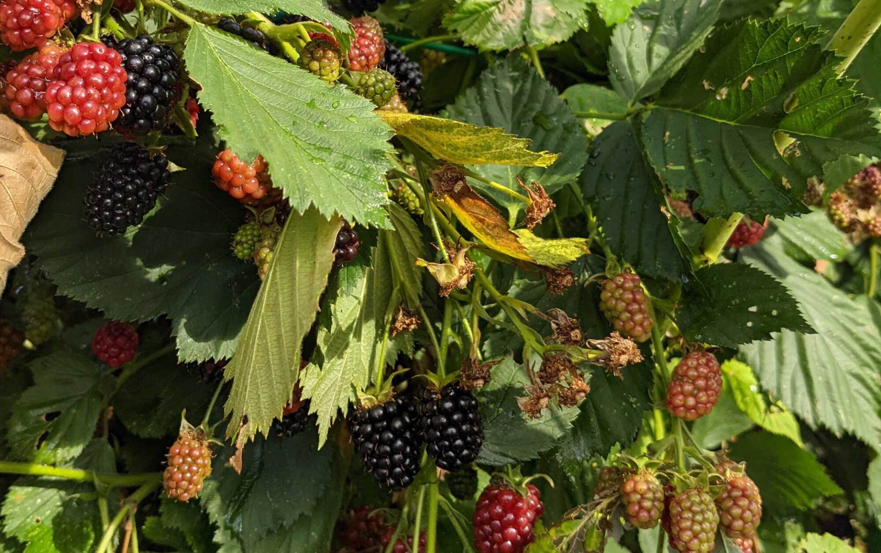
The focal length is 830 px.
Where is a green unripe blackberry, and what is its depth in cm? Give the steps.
Location: (265, 248)
Edges: (260, 279), (273, 223)
Apparent span = √((273 − 260)² + (279 − 223)²) = 57 px
Physical span ≈ 1.5 cm
Distance = focal length × physical span / apparent span = 830 × 1.5 / 57 = 21.8 cm
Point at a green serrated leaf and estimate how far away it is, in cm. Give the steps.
Location: (280, 323)
Edges: (241, 434), (317, 210)
Apparent span = √((317 − 241)² + (434 − 210)²) = 237 px
Physical span ≈ 5.7 cm
Distance = focal length × physical span / apparent span = 830 × 5.7 / 237 = 20.0 cm
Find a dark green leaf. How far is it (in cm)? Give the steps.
Location: (630, 204)
Edges: (601, 134), (660, 276)
Apparent span = √((660 − 601)² + (276 − 134)²) = 154 px
Physical span ≈ 5.0 cm
Distance = focal length × physical span / apparent span = 830 × 5.0 / 154 = 26.9 cm
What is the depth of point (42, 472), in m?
0.266
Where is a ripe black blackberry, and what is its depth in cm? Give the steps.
Location: (146, 82)
Edges: (144, 34), (148, 131)
Apparent span = √((148 − 144)² + (131 − 34)²) = 97 px
Physical span ≈ 2.3 cm
Distance = focal length × physical span / apparent span = 830 × 2.3 / 97 = 19.7 cm
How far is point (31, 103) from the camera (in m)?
0.199
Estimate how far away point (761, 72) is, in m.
0.251
